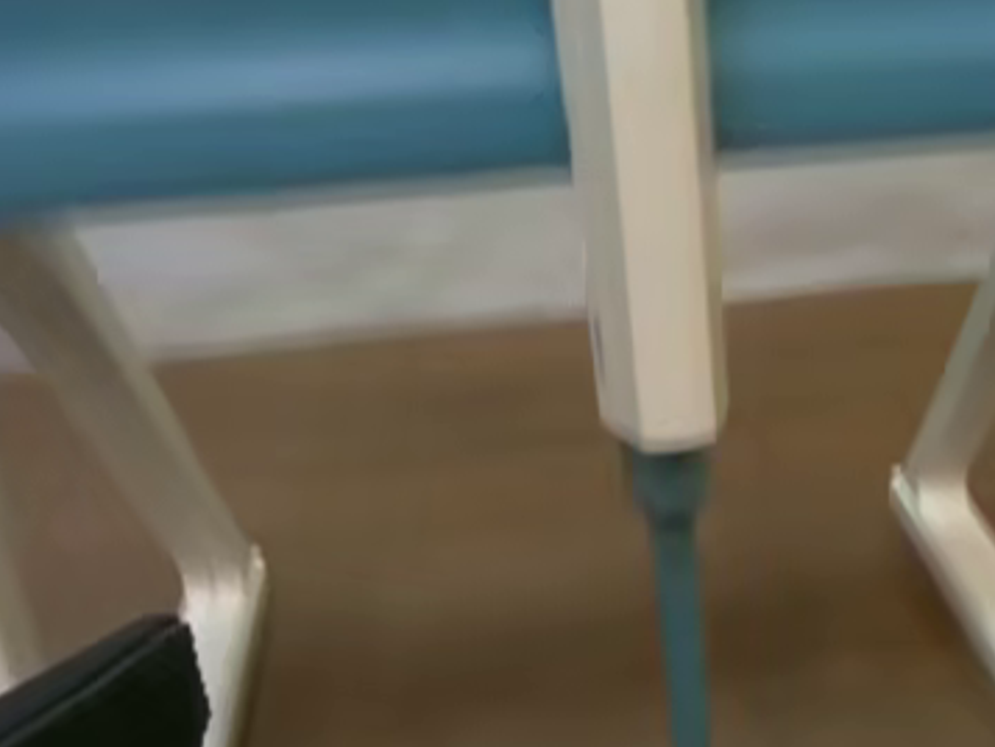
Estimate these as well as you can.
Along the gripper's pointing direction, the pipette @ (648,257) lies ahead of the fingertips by 3.4 in.
